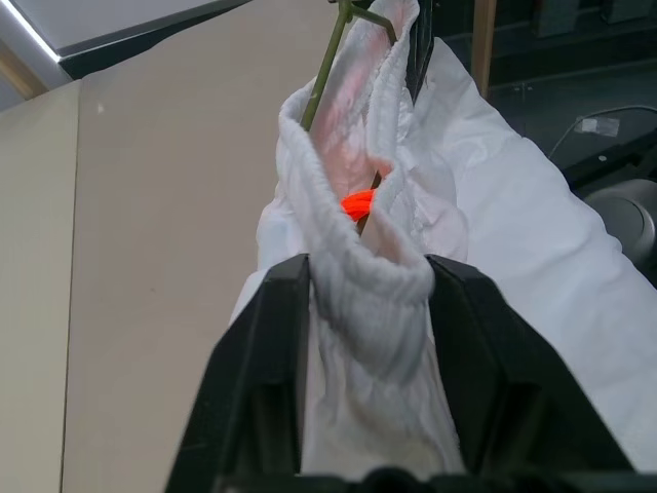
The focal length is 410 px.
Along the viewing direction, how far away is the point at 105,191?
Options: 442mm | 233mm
442mm
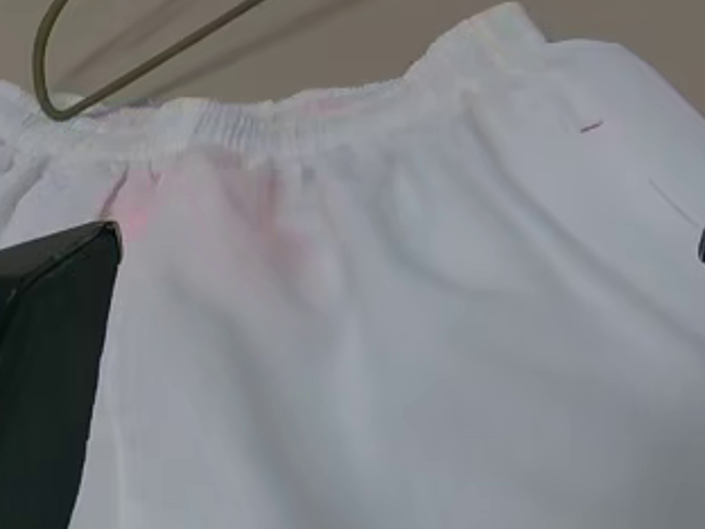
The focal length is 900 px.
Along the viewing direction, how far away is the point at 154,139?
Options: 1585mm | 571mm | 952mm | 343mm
343mm
